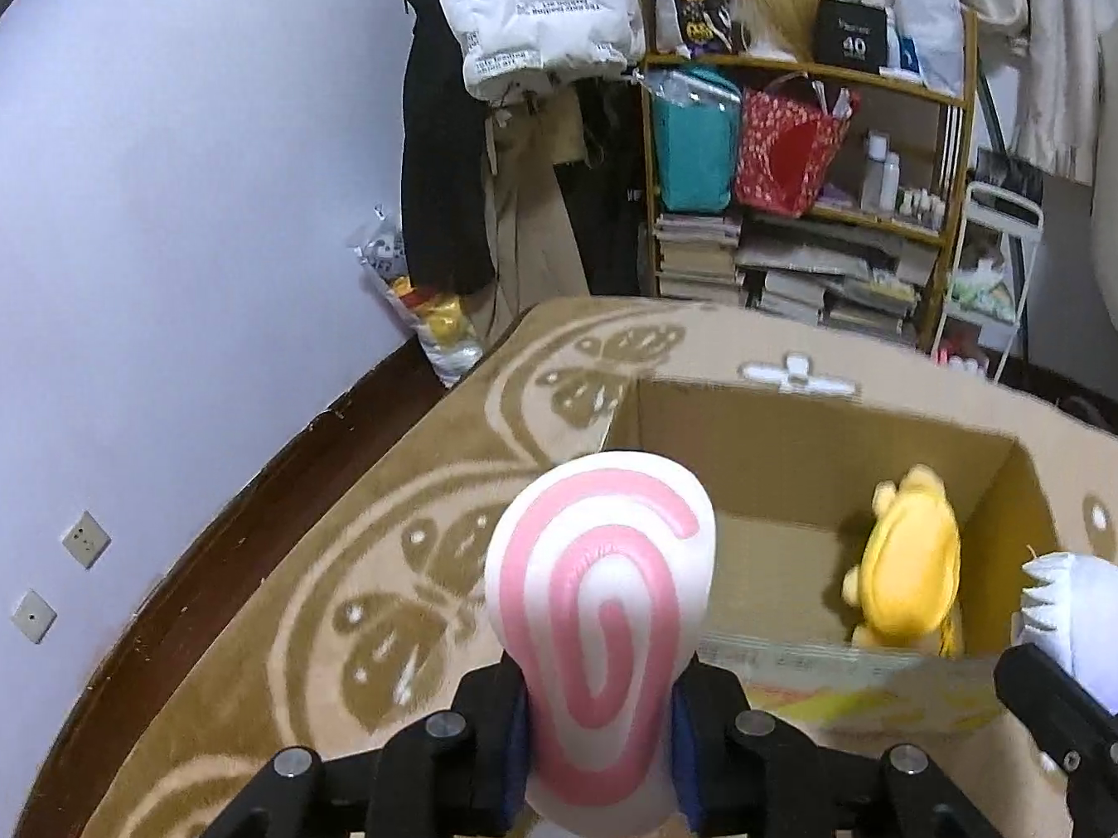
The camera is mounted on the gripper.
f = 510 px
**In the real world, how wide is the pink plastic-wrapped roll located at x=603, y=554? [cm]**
3.8

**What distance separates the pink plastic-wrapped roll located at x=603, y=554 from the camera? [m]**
0.090

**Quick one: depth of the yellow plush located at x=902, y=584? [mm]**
240

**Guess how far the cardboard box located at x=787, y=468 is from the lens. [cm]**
29.8

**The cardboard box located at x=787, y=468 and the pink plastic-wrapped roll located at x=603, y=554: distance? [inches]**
9.4

